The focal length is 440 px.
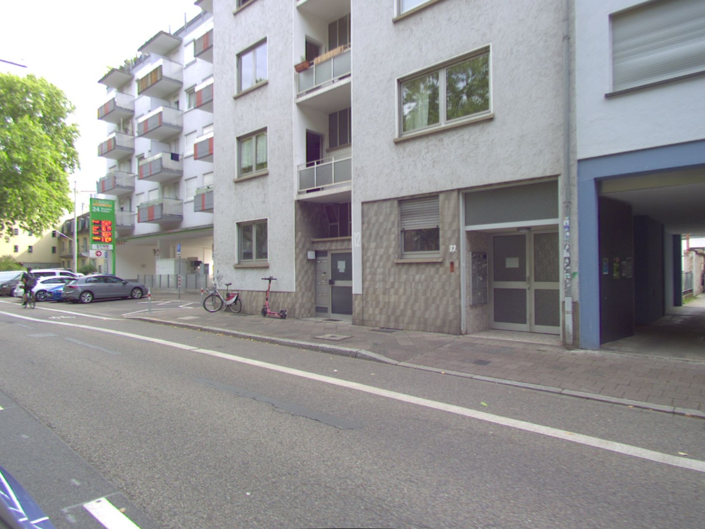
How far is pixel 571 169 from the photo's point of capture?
791cm

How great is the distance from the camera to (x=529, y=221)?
8645 mm

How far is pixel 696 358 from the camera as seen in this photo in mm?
6792

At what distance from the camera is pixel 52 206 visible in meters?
59.9

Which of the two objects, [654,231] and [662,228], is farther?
[662,228]

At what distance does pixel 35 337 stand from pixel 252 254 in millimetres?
6295

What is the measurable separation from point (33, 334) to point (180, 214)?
59.1 ft

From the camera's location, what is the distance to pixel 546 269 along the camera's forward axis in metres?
9.55

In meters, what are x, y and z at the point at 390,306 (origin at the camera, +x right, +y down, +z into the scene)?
(0.92, 0.99, 10.70)

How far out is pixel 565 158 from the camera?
8.08 m

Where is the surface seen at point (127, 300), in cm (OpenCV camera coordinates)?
(-1338, 206, 2613)

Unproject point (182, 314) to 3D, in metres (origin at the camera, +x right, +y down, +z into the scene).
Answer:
(-6.04, 1.75, 15.66)

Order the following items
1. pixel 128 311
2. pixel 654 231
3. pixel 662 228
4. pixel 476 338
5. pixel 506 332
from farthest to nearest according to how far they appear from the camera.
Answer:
pixel 128 311, pixel 662 228, pixel 654 231, pixel 506 332, pixel 476 338

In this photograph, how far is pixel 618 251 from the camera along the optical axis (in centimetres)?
880

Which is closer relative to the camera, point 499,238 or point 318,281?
point 499,238

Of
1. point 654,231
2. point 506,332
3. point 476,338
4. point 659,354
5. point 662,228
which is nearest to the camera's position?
point 659,354

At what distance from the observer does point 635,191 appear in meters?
8.49

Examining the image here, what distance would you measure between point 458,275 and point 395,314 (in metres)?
1.93

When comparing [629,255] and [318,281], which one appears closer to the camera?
[629,255]

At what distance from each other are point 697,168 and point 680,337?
3629 millimetres

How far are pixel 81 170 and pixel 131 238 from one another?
4343 centimetres

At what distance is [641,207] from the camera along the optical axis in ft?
34.3

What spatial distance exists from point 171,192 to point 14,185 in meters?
36.2
